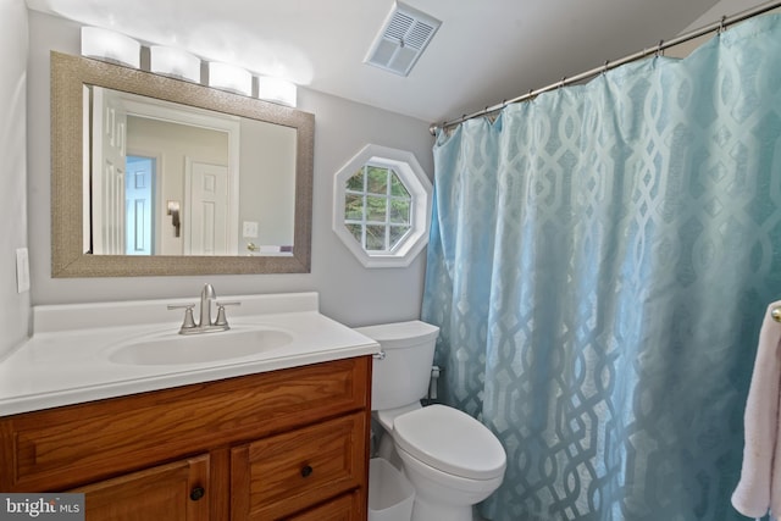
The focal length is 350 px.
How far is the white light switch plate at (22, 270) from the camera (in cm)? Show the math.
Endpoints: (22, 247), (23, 292)
Actual size ≈ 13.6 cm
Apparent size = √((23 - 22)² + (292 - 247)²) = 45 px
Depth = focal length · actual size / apparent size = 350 · 13.6 / 45 = 105.8 cm
